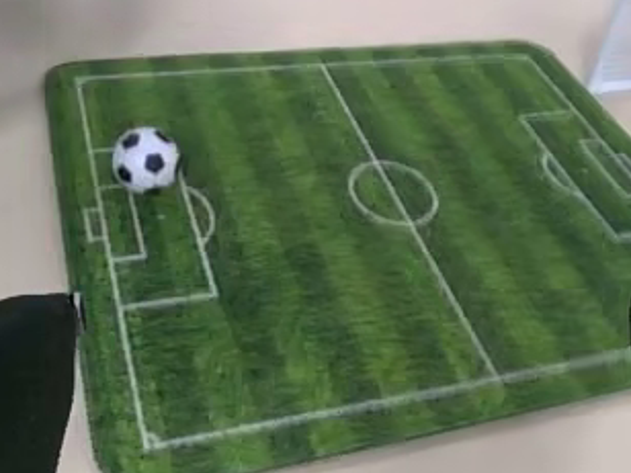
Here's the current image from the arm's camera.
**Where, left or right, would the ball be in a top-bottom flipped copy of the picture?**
Left.

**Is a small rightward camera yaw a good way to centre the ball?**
No.

